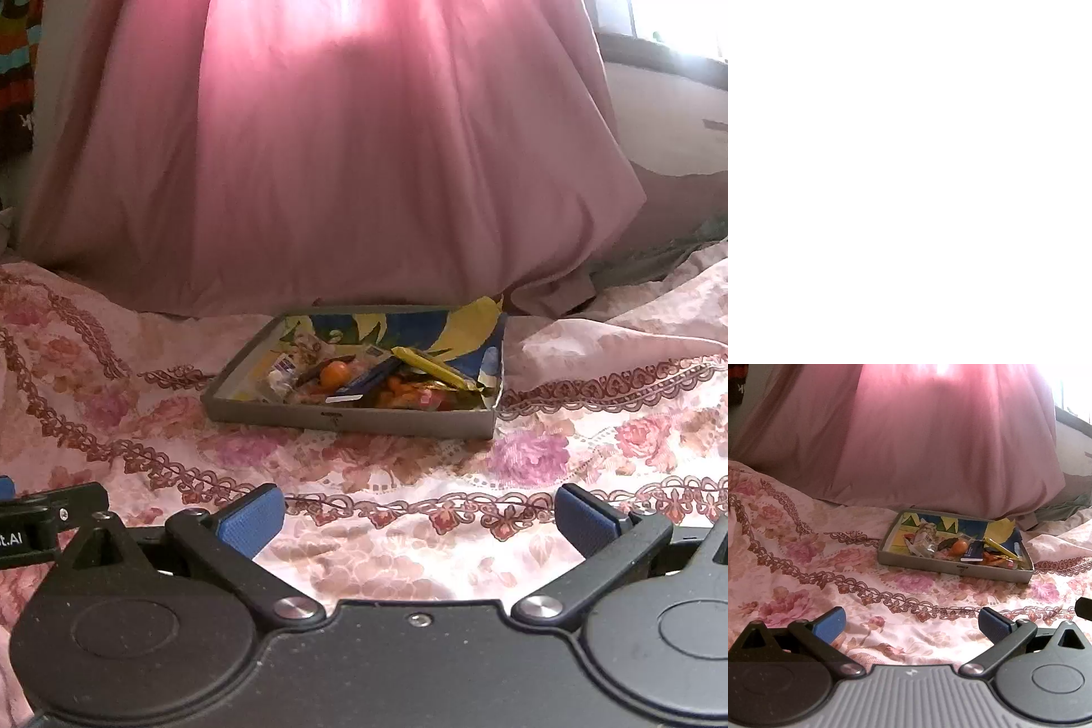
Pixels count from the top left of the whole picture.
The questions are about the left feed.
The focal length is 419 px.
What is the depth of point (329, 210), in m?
0.768
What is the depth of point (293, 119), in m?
0.674
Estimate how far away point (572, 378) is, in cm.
45.6
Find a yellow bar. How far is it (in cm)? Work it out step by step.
Location: (431, 367)
Edge pixels: (395, 348), (479, 390)
Size in pixels = sqrt((479 - 395)**2 + (390 - 348)**2) = 94 px
Real size ~ 10.6 cm
Distance = focal length * real size / size in pixels = 419 * 10.6 / 94 = 47.2 cm
